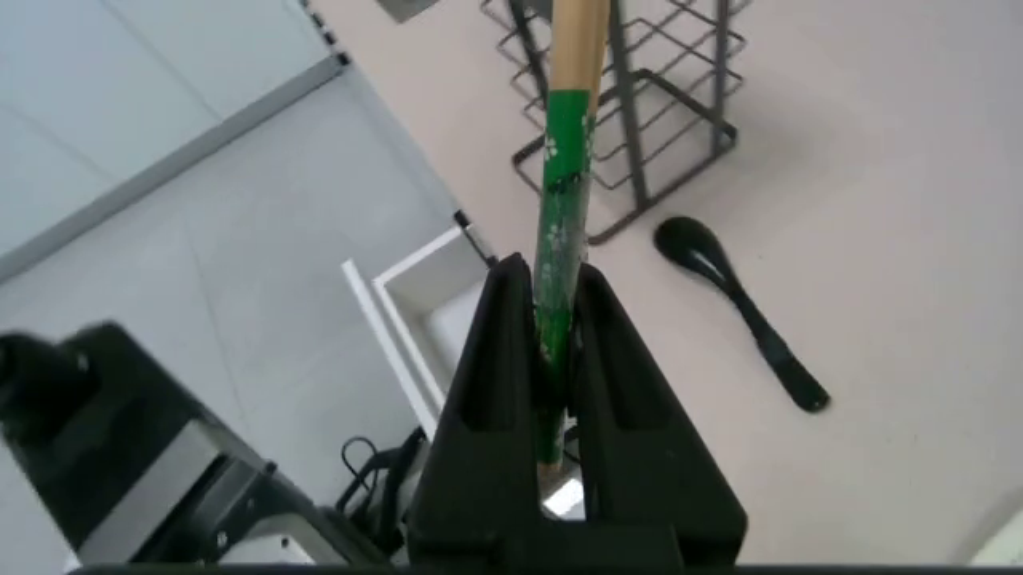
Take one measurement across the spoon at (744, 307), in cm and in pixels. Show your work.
Physical span ≈ 15.8 cm
Edge pixels: (666, 220), (829, 401)
Span in the image = √((829 - 666)² + (401 - 220)²) = 244 px
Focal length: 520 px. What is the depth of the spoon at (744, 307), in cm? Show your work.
Depth = focal length × physical span / span in the image = 520 × 15.8 / 244 = 33.7 cm
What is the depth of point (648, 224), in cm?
40.9
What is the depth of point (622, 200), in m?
0.42
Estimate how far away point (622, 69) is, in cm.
28.0
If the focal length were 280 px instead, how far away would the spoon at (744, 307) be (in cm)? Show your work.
Depth = focal length × physical span / span in the image = 280 × 15.8 / 244 = 18.1 cm
